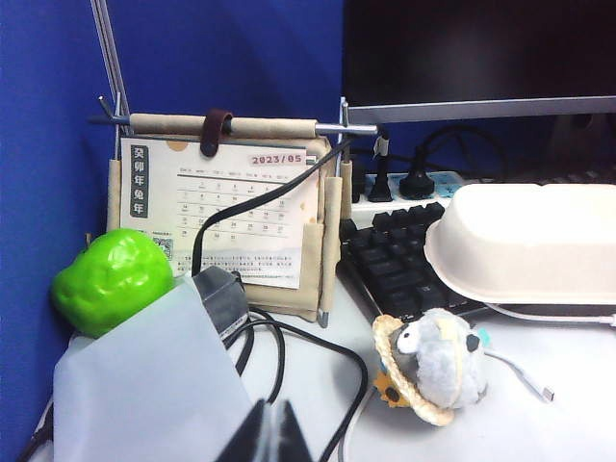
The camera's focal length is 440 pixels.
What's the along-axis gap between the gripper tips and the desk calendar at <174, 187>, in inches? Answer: 10.6 in
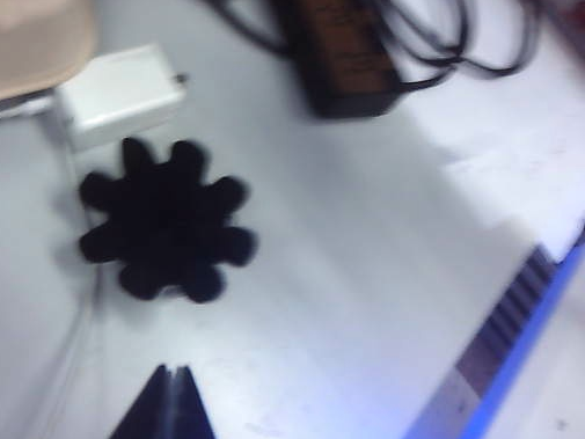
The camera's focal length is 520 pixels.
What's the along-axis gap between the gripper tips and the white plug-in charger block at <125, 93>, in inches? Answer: 8.6 in
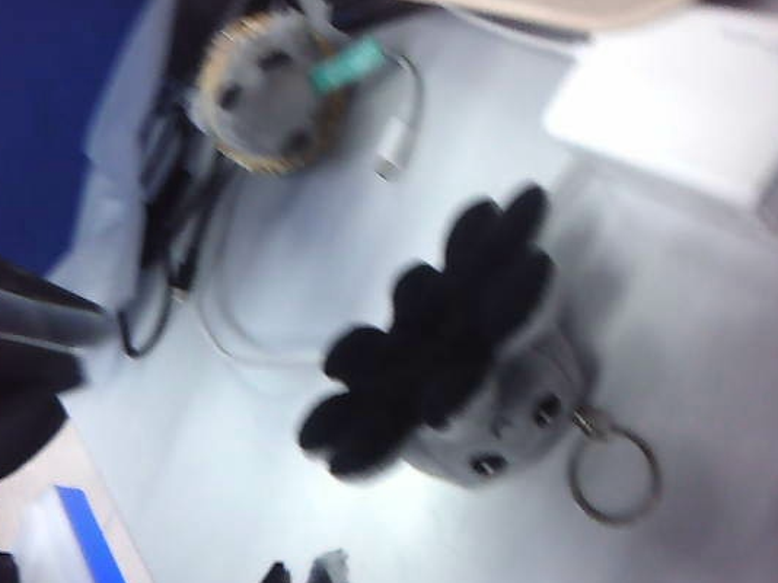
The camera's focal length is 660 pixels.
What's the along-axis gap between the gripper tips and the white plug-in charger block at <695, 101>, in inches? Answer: 4.0 in
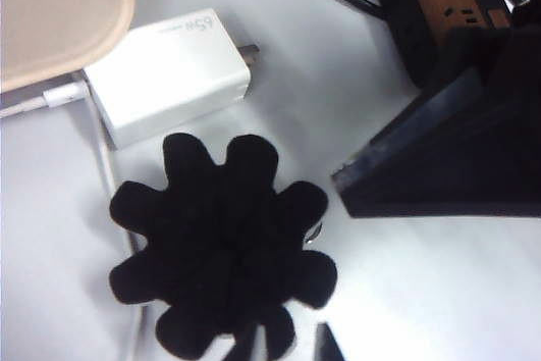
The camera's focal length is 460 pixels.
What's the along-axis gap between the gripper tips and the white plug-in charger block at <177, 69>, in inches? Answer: 5.4 in
